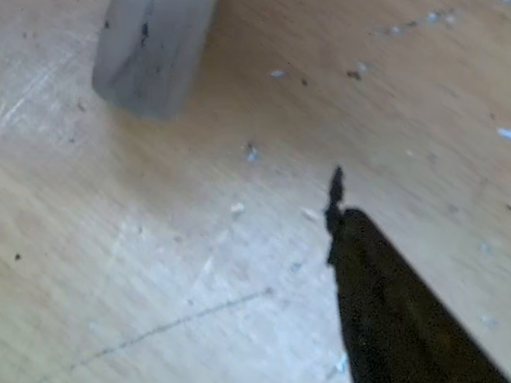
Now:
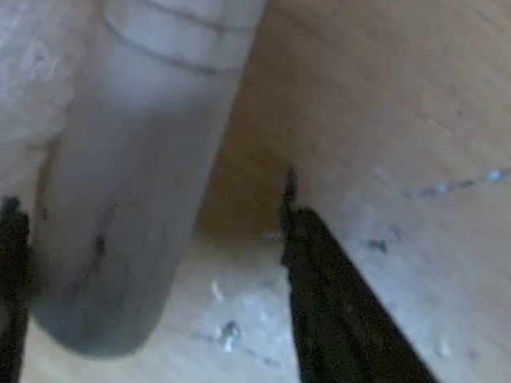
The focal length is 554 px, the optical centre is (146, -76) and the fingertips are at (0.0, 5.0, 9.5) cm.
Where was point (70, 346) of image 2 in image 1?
[123, 105]
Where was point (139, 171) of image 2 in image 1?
out of view
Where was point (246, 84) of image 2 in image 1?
out of view
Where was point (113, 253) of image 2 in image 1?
[153, 35]
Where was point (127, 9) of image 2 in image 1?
out of view
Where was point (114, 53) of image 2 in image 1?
out of view
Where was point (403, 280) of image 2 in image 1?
[374, 101]
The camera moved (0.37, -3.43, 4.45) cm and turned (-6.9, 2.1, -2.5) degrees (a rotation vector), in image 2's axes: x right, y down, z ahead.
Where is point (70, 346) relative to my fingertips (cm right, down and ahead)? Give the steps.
In image 1: (123, 105)
Lens distortion: small
With the camera's turn undone = (123, 105) rotated by (6.9, -2.1, 2.5) degrees = (97, 32)
Disparity in y = 32 − 346 = -314 px
Pixels from centre = 32 − (-76) = 108 px
Depth = (focal length × move down − pixels from centre × move ahead) ÷ disparity = (554 × (-3.43) − 108 × 4.45) ÷ (-314) = (-1900.22 − 480.6) ÷ (-314) = -2380.82 ÷ (-314) = 7.6 cm
Right of the camera ≈ -1.1 cm
Down from the camera ≈ 5.4 cm
Offset = (right, down, depth) − fingertips = (-1.1, 5.4, 7.6) − (0.0, 5.0, 9.5) = (-1.1, 0.4, -1.9) cm
Between the fingers? yes
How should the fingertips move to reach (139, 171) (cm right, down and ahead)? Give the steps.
In image 1: out of view, so can't triangulate
Depth by eye ≈ 8.2 cm
Right of the camera ≈ -0.1 cm
Down from the camera ≈ 3.4 cm
Offset = (right, down, depth) − fingertips = (-0.1, 3.4, 8.2) − (0.0, 5.0, 9.5) = (-0.1, -1.6, -1.3) cm
Between the fingers? no
